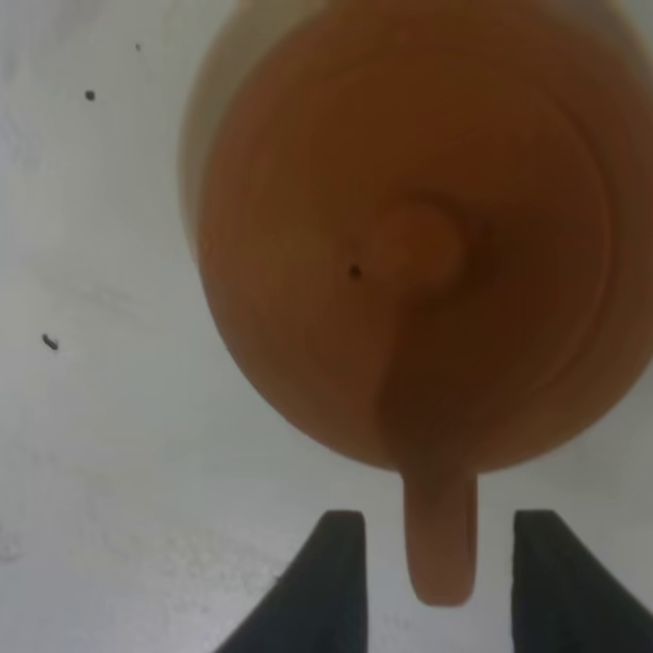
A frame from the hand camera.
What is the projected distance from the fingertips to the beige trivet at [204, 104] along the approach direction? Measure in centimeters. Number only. 8.1
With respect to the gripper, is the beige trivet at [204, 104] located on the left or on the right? left
